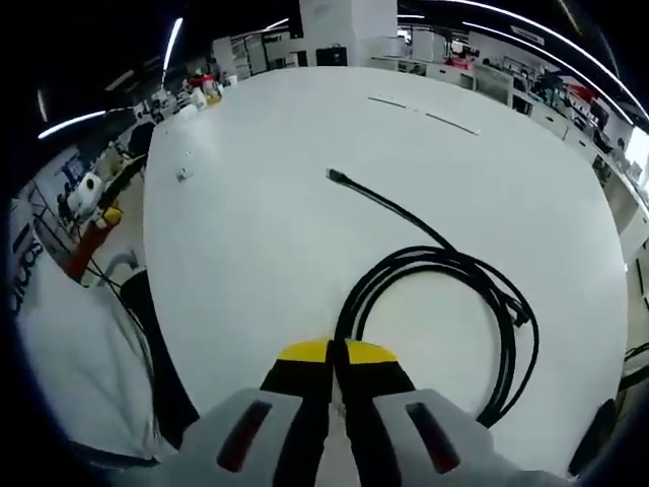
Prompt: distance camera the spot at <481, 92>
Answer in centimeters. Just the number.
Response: 123.8

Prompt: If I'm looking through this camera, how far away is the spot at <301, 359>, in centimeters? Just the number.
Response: 8.6

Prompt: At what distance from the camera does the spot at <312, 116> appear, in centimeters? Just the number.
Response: 38.9

